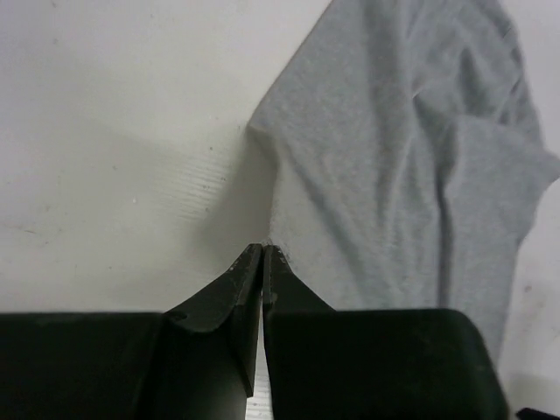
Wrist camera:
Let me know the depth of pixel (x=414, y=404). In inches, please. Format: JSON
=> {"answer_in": 1.1}
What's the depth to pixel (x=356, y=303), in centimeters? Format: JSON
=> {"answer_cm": 29.1}
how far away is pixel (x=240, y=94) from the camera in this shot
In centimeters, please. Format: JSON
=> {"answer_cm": 26.5}
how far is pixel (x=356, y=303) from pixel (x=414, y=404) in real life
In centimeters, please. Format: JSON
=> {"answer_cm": 27.6}
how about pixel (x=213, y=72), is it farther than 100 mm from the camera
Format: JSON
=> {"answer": true}
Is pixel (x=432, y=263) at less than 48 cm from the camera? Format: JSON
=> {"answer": true}
